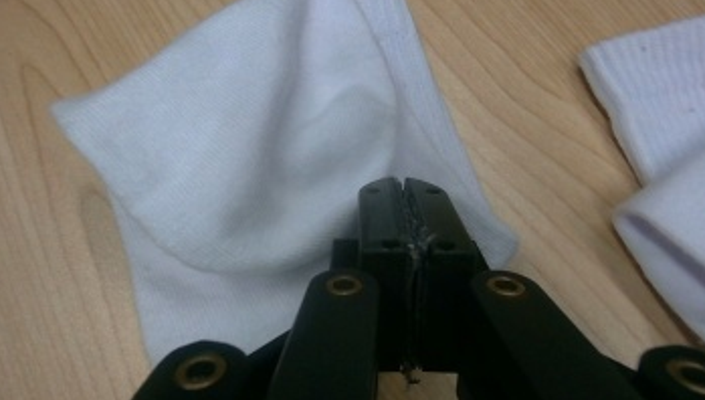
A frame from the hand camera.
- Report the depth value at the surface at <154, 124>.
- 84 millimeters.
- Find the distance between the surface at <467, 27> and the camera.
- 143 millimeters.
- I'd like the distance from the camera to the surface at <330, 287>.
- 69 millimeters.
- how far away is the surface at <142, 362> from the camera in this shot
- 102 millimeters.
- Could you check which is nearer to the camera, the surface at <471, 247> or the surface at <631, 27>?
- The surface at <471, 247>.
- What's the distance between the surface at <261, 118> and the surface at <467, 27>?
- 89 millimeters.
